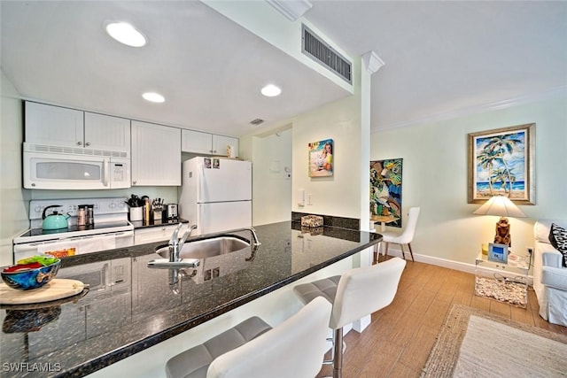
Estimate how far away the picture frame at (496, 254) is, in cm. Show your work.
Opposite edges: (488, 253), (508, 253)
Physical size ≈ 22.9 cm
Size in pixels = 508 - 488 = 20 px
Focal length ≈ 210 px
Depth = focal length · physical size / size in pixels = 210 · 22.9 / 20 = 240.4 cm
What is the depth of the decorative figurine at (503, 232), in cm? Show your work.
Opposite edges: (505, 217), (502, 244)
Physical size ≈ 33.6 cm
Size in pixels = √((505 - 502)² + (244 - 217)²) = 27 px
Depth = focal length · physical size / size in pixels = 210 · 33.6 / 27 = 261.3 cm
